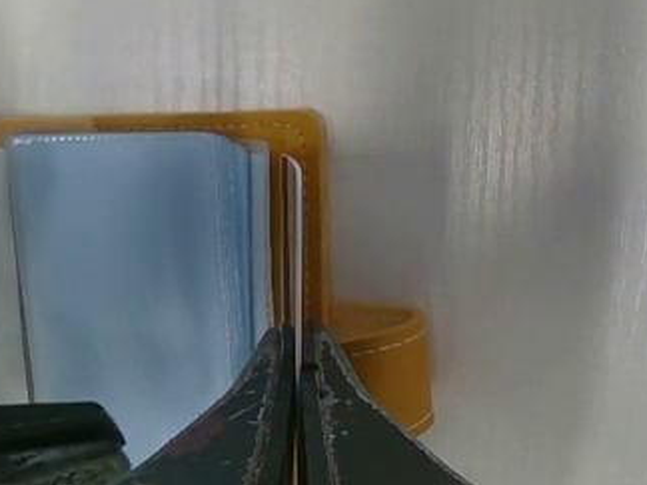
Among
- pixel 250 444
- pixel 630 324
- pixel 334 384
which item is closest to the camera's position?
pixel 250 444

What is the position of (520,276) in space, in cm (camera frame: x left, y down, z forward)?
(-3.8, 0.7, 15.0)

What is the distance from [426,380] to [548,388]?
2.4 centimetres

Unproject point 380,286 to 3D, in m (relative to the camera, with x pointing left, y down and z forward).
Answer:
(-0.012, 0.009, 0.163)

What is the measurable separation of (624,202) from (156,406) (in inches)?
4.46

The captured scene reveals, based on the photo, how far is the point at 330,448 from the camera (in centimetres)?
8.9

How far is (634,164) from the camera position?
0.14 meters

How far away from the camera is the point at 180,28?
171 millimetres

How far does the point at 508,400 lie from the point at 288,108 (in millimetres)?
74

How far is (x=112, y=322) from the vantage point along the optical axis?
18.5cm

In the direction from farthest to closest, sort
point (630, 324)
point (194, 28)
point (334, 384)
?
point (194, 28)
point (630, 324)
point (334, 384)

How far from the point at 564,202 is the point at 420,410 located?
0.05 meters

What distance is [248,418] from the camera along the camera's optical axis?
9.8 centimetres

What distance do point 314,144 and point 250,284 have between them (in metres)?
0.03

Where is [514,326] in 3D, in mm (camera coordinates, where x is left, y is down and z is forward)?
(-37, 16, 153)

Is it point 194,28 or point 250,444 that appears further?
point 194,28

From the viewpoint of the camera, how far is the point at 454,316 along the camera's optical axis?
0.516ft

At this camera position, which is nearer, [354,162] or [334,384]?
[334,384]

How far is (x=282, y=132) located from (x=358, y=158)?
0.057 feet

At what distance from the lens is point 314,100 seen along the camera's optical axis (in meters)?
0.16

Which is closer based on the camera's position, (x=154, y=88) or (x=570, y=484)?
(x=570, y=484)

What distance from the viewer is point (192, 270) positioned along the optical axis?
0.17 meters

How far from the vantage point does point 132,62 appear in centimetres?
17.8
